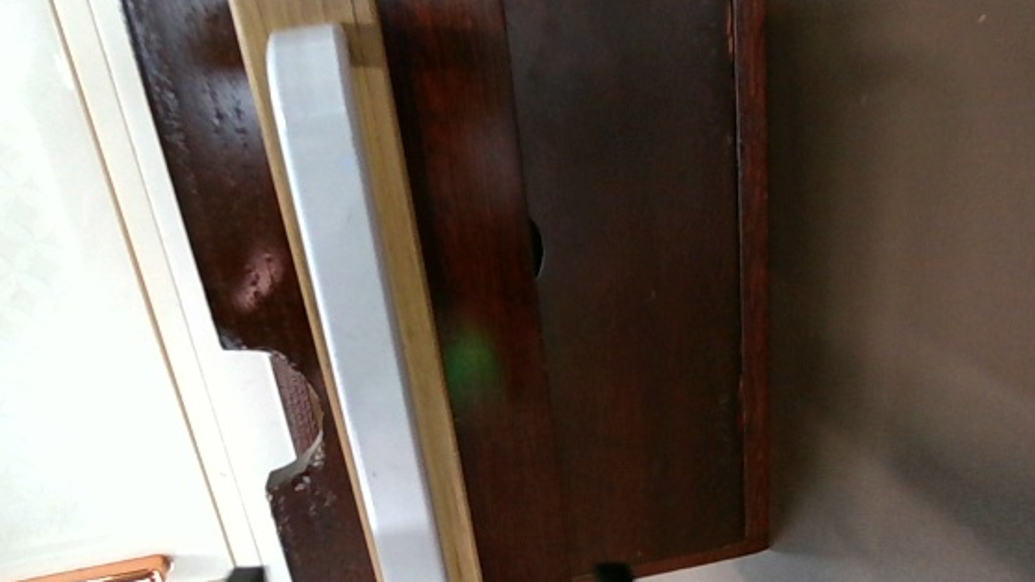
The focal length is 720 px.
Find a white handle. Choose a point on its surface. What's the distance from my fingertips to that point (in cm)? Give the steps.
Where the fingertips would meet: at (423, 554), depth ≈ 16.3 cm
White handle: at (308, 63), depth ≈ 12.8 cm
Forward = object depth − fingertip depth = 12.8 − 16.3 = -3.5 cm
Right of the fingertips ≈ -1.8 cm
Down from the fingertips ≈ -9.9 cm
Distance = √(forward² + right² + down²) = √((-3.5)² + (-1.8)² + (-9.9)²) = 10.7 cm
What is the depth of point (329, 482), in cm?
18.7
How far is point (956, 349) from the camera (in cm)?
19.0
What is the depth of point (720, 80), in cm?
27.2
